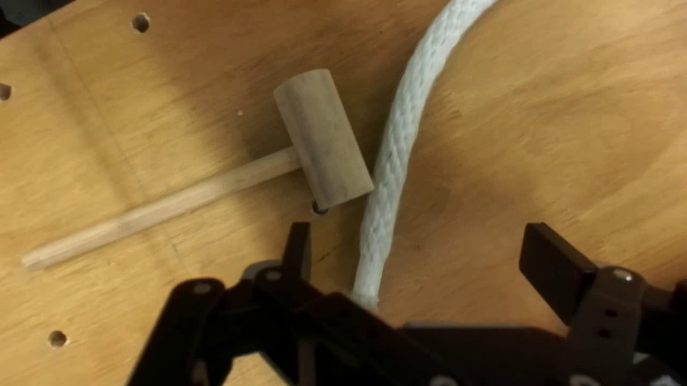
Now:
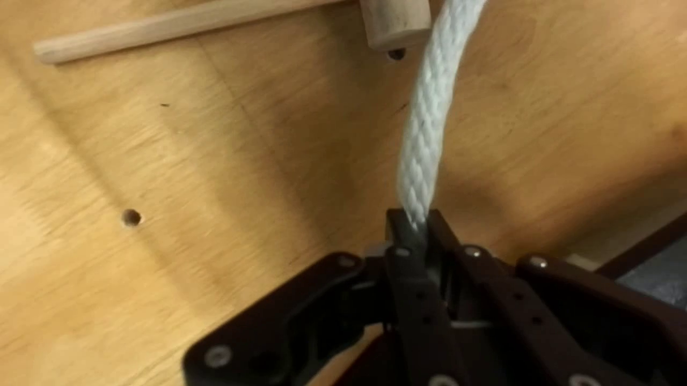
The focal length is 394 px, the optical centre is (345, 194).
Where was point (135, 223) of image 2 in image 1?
[60, 344]
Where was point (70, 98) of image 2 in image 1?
[14, 225]
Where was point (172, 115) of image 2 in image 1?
[107, 248]
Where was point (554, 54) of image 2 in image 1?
[465, 222]
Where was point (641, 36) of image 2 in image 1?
[545, 212]
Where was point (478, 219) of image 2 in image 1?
hidden
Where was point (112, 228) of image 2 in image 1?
[38, 347]
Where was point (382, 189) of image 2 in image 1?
hidden
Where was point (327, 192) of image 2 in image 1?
hidden
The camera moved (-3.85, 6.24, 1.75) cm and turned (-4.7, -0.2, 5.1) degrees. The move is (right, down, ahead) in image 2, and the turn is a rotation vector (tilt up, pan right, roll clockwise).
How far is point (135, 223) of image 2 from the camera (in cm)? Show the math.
Match in image 1: (60, 344)
Lens distortion: small
Corrected for the turn = (60, 344) rotated by (4.7, 0.2, -5.1) degrees = (83, 331)
Parallax in y = 331 - 223 = 108 px
Pixels from centre = 331 - 194 = 137 px
Depth = (focal length * move down - pixels from centre * move ahead) / parallax = (394 * 6.24 - 137 * 1.75) / 108 = (2458.56 - 239.75) / 108 = 2218.81 / 108 = 20.5 cm
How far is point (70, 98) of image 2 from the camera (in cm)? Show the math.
Match in image 1: (14, 225)
Lens distortion: small
Corrected for the turn = (14, 225) rotated by (4.7, 0.2, -5.1) degrees = (21, 222)
Parallax in y = 222 - 98 = 124 px
Pixels from centre = 222 - 194 = 28 px
Depth = (focal length * move down - pixels from centre * move ahead) / parallax = (394 * 6.24 - 28 * 1.75) / 124 = (2458.56 - 49) / 124 = 2409.56 / 124 = 19.4 cm
